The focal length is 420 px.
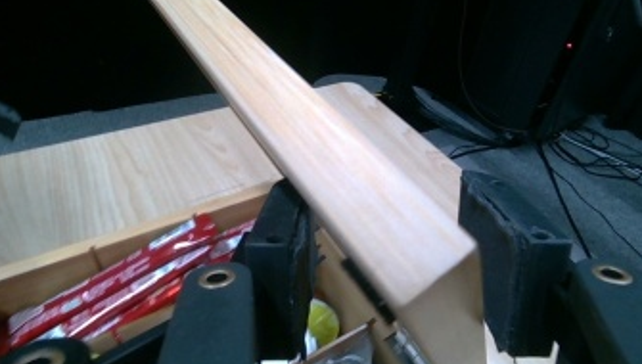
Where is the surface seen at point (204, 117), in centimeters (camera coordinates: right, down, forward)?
(-14.9, -8.3, 54.7)

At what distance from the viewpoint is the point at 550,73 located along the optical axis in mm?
1403

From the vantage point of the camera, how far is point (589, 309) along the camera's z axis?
0.194 feet

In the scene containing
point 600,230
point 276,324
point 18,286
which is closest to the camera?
point 276,324

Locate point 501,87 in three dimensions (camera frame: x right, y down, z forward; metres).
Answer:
(0.685, -0.361, 1.528)

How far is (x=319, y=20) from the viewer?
1.542 metres

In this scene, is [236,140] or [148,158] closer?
[148,158]

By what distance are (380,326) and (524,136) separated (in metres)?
1.586

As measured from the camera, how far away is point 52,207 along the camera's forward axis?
41.6 cm

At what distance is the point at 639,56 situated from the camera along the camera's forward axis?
166.4 centimetres

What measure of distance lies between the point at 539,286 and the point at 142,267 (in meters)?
0.279

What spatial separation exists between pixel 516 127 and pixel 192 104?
125.5cm

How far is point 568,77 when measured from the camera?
142.8 centimetres

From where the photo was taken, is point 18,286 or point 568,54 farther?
point 568,54

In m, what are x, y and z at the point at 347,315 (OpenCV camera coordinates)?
(0.019, 0.092, 0.290)

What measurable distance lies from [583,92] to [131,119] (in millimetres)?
1739

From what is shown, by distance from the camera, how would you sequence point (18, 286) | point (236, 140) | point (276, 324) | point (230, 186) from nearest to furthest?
point (276, 324) < point (18, 286) < point (230, 186) < point (236, 140)

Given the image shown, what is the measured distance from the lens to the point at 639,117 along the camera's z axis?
5.883 feet

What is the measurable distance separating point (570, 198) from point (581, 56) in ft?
1.682

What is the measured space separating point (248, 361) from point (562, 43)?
5.169ft

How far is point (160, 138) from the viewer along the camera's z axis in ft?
1.668

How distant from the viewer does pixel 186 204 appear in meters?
0.432

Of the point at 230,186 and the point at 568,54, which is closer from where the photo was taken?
the point at 230,186
